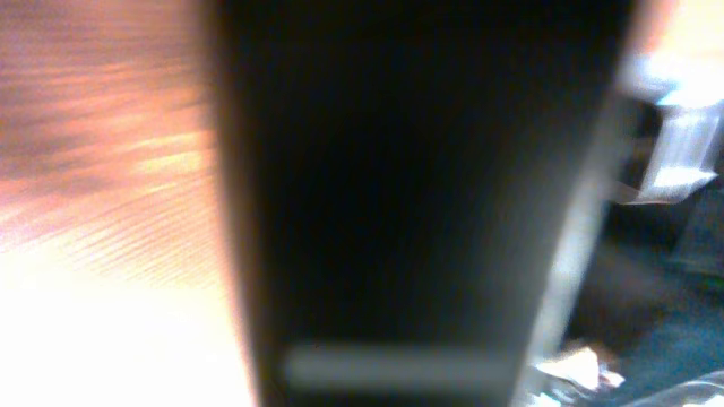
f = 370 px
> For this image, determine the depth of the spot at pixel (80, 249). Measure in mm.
222mm
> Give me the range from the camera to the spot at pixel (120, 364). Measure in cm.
23.7cm
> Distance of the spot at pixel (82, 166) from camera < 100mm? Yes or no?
no
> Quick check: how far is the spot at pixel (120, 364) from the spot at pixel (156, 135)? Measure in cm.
15.5cm
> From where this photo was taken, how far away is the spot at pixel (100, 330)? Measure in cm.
22.9cm
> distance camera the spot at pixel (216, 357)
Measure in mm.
292mm
